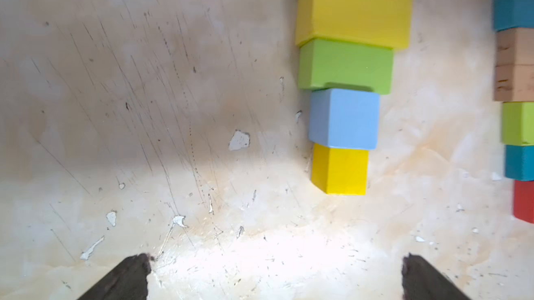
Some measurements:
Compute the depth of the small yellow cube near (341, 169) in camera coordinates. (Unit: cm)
The depth is 15.2 centimetres.
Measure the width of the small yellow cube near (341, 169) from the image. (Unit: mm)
Maybe 31 millimetres.
